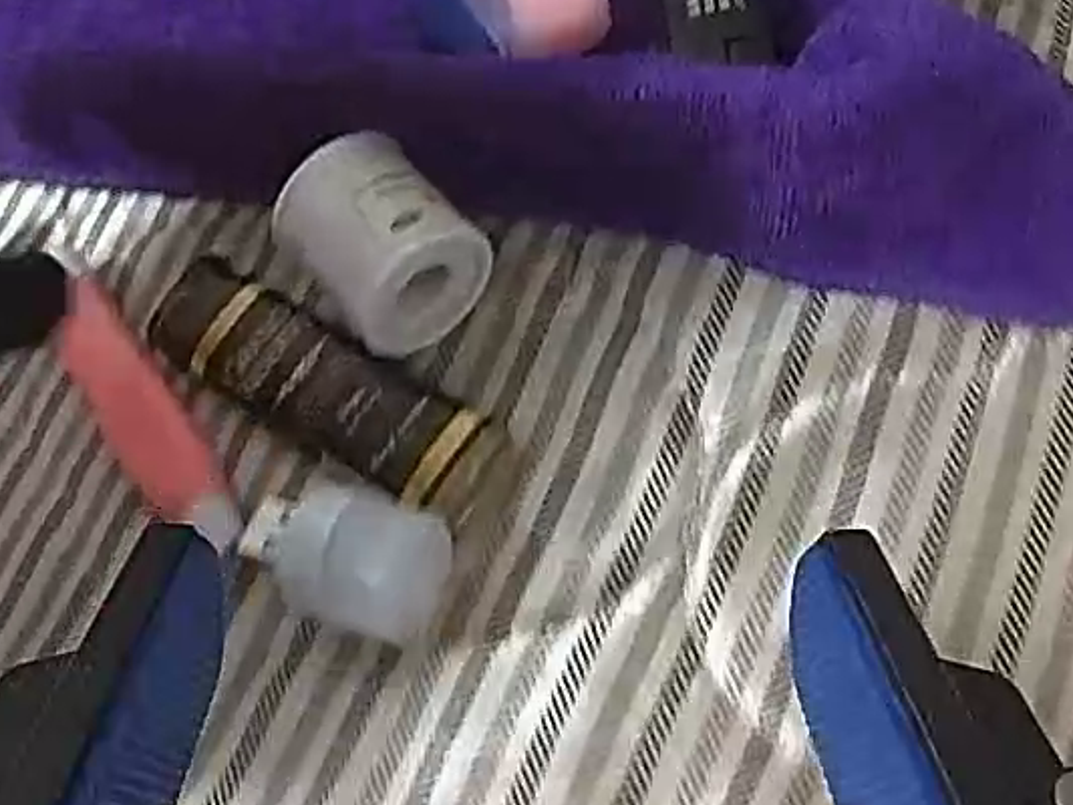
Q1. Quick check: is the white cylinder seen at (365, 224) too wide for fingers that open to 1 cm?
A1. Yes.

Q2. With the wrist camera held in place, toward which side should the white cylinder be moved to centre it horizontally in the image?
A2. right

